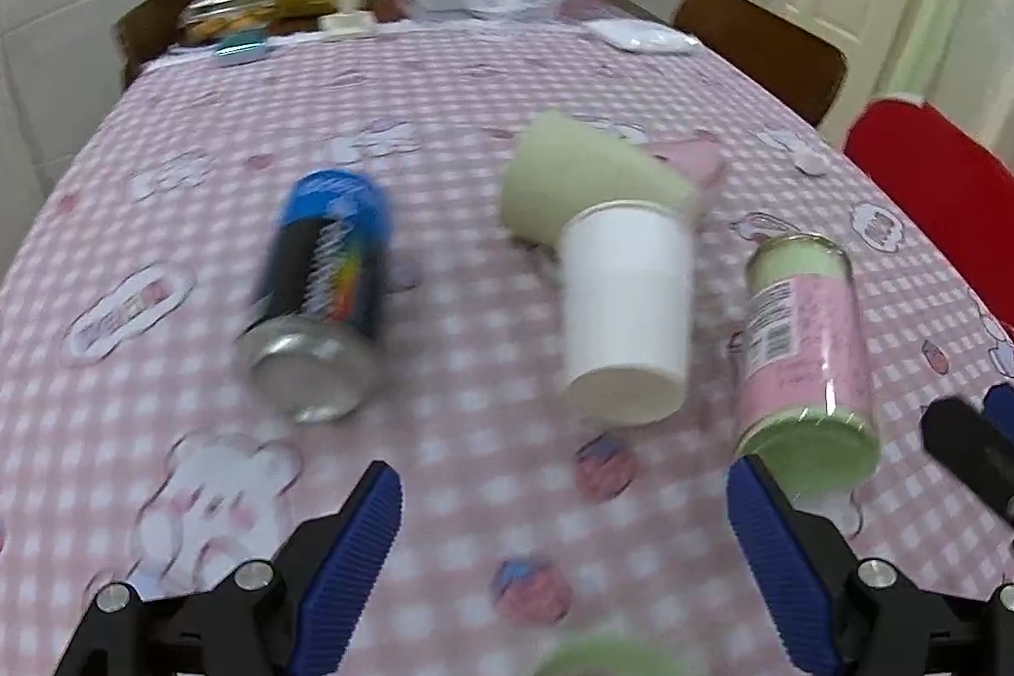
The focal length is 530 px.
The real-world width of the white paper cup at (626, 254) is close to 5.7 cm.
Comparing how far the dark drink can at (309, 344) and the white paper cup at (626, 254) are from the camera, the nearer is the dark drink can.
